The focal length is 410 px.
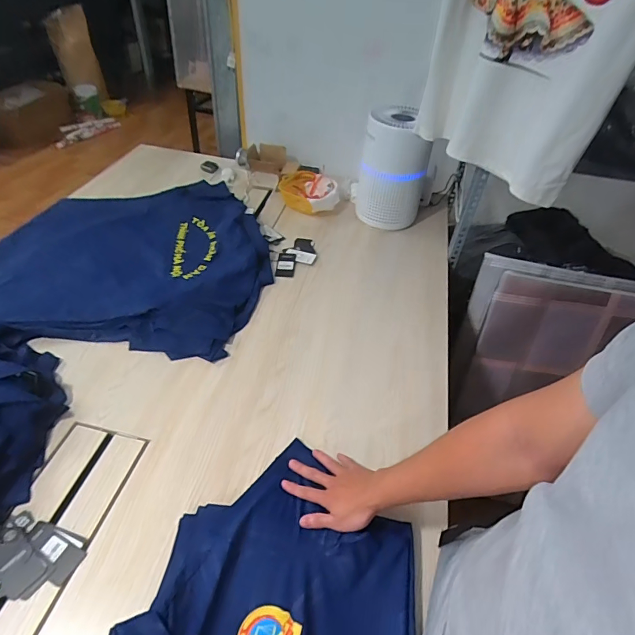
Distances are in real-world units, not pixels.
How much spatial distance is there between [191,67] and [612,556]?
2466mm

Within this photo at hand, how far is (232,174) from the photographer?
4.797 ft

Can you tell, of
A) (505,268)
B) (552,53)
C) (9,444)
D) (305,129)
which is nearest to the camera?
(9,444)

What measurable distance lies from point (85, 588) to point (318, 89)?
1.129 meters

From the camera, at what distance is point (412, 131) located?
1.036m

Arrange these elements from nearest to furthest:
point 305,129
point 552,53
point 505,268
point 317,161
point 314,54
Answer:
1. point 552,53
2. point 314,54
3. point 505,268
4. point 305,129
5. point 317,161

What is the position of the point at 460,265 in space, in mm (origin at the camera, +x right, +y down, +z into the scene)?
(418, -151, 1206)

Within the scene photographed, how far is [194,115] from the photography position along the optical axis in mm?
2393

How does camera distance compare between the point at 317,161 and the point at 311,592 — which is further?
the point at 317,161

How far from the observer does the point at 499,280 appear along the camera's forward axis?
108.4 cm

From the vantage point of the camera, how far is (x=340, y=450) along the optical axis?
750 millimetres

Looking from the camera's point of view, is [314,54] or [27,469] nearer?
[27,469]

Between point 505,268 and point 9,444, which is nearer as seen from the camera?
point 9,444

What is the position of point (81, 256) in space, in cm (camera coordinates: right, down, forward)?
(-62.0, -16.0, 108.4)

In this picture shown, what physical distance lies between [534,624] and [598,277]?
3.408 feet

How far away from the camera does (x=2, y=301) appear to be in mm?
923

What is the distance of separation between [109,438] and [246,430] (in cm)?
24.7

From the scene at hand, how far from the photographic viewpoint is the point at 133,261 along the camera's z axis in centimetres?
106.3

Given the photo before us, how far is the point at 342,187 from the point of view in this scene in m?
1.339

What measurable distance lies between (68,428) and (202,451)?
250 mm

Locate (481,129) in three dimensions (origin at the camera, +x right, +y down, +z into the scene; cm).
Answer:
(36.2, -41.7, 91.3)

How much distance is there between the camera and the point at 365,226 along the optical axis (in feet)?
3.939

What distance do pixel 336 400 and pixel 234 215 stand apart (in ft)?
2.165
